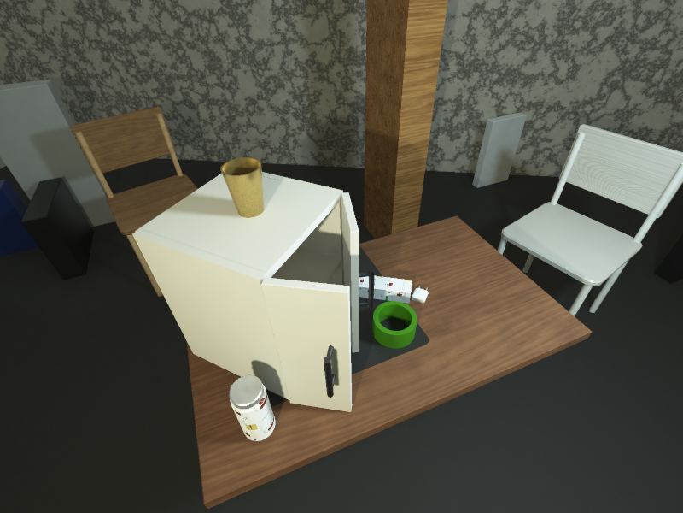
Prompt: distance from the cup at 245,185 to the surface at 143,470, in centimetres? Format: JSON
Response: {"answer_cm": 134.1}

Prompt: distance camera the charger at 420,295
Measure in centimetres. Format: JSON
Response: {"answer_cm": 91.4}

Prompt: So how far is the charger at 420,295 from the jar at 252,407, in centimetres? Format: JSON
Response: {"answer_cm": 49.2}

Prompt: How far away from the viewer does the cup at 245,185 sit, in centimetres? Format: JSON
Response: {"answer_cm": 57.6}

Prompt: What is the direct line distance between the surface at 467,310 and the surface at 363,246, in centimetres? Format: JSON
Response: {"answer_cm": 35.4}

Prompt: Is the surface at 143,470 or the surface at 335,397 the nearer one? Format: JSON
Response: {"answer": "surface at 335,397"}

